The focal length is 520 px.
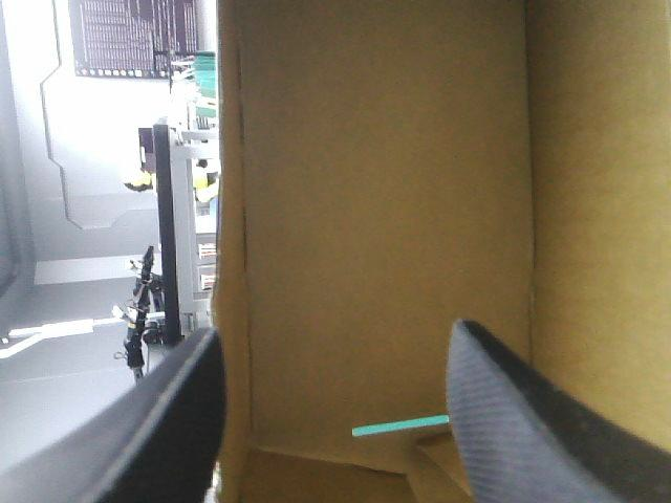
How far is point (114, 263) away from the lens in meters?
5.038

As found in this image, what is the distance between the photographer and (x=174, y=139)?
1788mm

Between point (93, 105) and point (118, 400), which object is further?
point (93, 105)

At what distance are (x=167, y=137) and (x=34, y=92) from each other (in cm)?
381.3

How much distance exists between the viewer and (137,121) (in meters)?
5.007

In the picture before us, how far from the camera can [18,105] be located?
4.698m

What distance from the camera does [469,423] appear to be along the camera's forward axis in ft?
0.342

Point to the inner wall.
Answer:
(388, 209)

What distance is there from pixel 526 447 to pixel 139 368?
2134mm

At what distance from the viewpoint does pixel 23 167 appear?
4.775 meters

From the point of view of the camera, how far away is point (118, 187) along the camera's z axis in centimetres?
502.2

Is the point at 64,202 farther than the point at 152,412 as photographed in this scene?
Yes

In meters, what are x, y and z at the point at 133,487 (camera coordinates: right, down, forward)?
(-0.026, 0.035, 0.069)

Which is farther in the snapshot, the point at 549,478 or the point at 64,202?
the point at 64,202

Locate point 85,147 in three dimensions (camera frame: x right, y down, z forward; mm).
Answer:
(-2309, -740, 4905)

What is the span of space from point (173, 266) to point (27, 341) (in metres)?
1.067

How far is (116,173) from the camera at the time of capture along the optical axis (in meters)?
5.010
